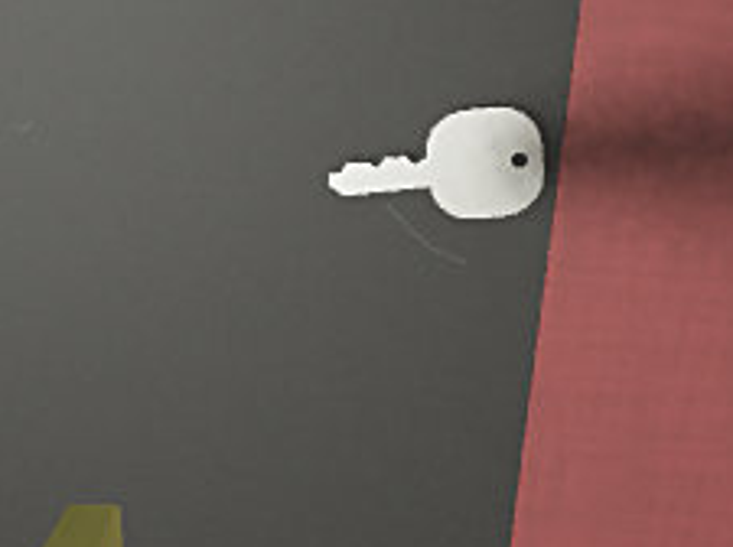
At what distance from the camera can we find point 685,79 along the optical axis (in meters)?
0.279

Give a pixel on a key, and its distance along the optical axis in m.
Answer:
(464, 164), 0.287 m

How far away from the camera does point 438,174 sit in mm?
288

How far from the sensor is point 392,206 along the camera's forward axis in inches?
11.64

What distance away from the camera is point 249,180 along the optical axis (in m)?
0.294

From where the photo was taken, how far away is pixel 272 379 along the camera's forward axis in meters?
0.315

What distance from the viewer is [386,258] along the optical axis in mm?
301

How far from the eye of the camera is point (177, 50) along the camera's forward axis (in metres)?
0.282
